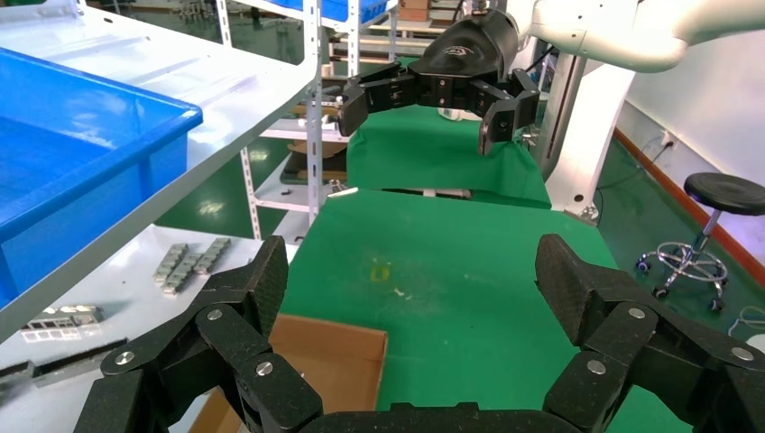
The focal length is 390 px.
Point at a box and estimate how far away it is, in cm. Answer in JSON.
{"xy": [333, 351], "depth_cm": 53.8}
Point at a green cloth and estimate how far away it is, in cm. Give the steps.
Location: (412, 149)
Edge pixels: (350, 142), (535, 163)
Span in the image = √((535 − 350)² + (163 − 142)²) = 186 px
Real span ≈ 63.1 cm
Depth = focal length × real span / span in the image = 390 × 63.1 / 186 = 132.3 cm
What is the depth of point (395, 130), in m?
1.339
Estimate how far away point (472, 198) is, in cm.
137.2
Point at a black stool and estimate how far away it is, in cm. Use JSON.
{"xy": [732, 194], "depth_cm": 164.2}
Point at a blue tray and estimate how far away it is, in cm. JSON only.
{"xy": [94, 131], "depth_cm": 40.5}
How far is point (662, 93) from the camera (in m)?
2.902
